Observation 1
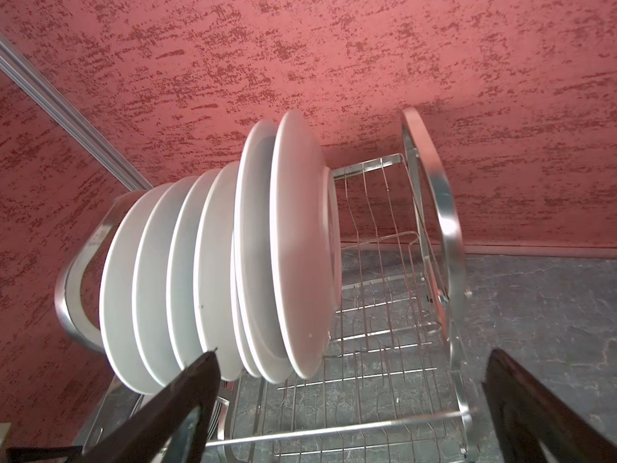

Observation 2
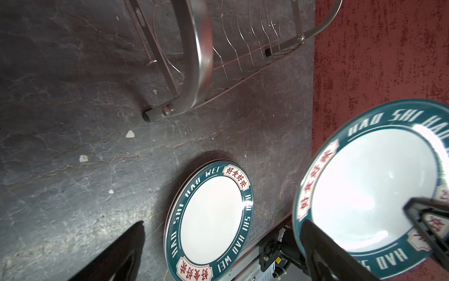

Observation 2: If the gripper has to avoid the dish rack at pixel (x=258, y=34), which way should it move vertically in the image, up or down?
down
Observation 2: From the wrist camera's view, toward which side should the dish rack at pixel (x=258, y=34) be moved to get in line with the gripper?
left
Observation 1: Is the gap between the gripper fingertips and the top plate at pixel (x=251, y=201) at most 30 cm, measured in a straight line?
yes
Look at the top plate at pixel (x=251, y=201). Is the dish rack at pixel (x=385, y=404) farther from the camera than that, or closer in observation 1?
farther
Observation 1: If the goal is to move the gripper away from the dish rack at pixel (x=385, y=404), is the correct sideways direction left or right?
left
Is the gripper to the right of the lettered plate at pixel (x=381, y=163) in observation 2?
no
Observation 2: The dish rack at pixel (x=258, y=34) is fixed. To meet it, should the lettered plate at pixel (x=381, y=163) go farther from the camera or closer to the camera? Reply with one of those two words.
farther
